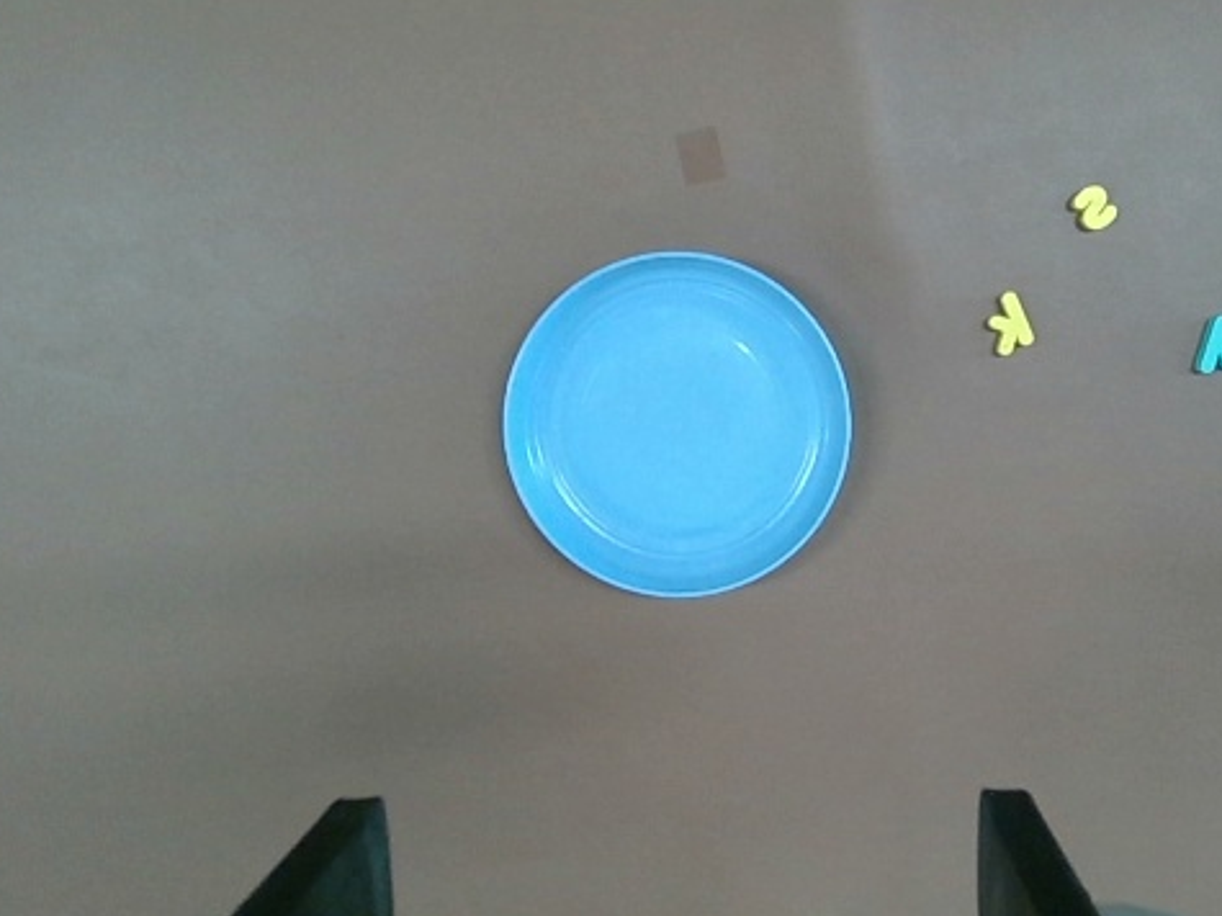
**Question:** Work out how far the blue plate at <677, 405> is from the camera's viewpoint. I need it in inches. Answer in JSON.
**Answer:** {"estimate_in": 23.1}

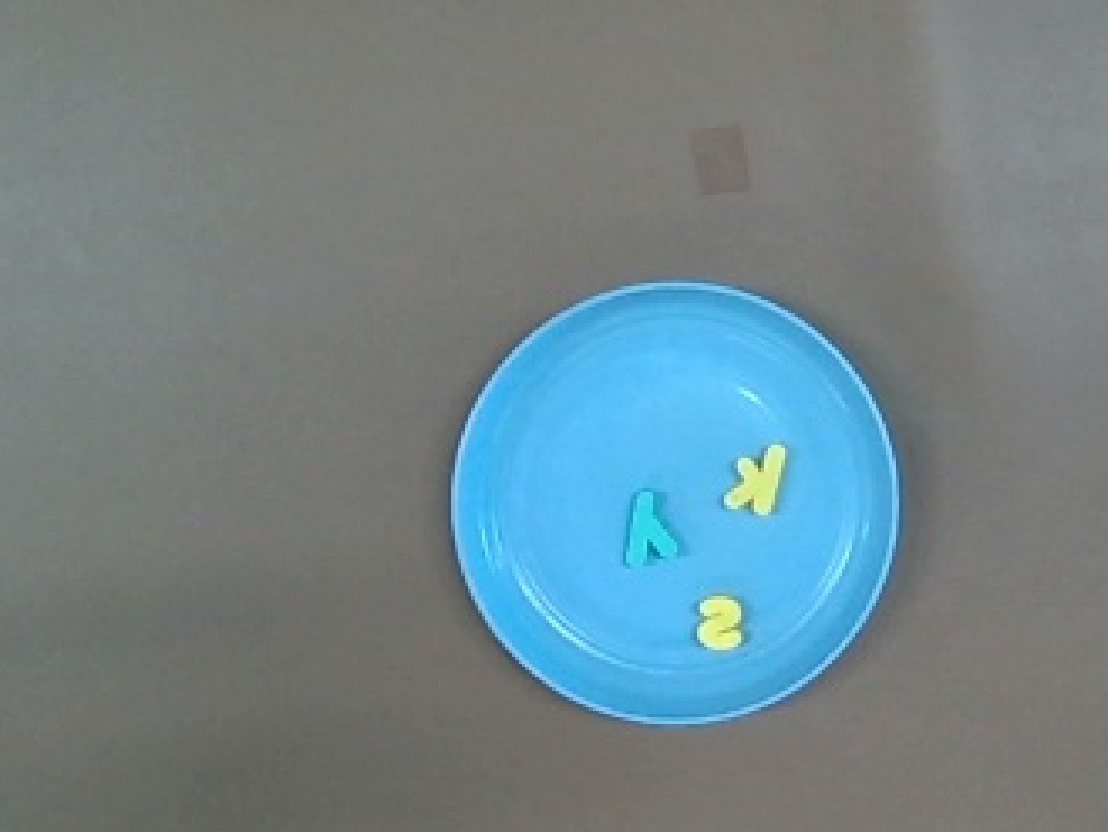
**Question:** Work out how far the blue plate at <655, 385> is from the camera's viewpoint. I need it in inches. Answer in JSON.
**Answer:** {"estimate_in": 23.4}

